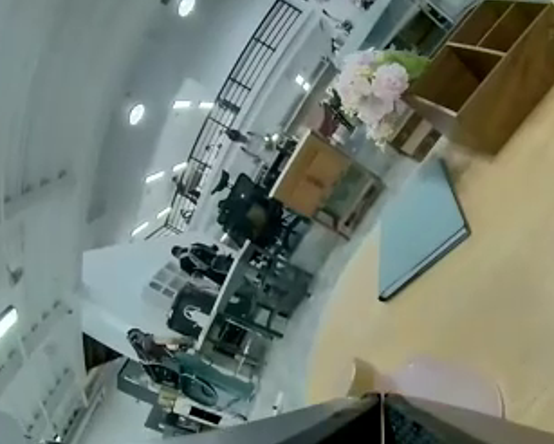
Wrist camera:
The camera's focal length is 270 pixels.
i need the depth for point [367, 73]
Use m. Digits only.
0.29
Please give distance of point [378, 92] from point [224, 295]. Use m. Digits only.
2.70
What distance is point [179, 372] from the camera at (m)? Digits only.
2.77
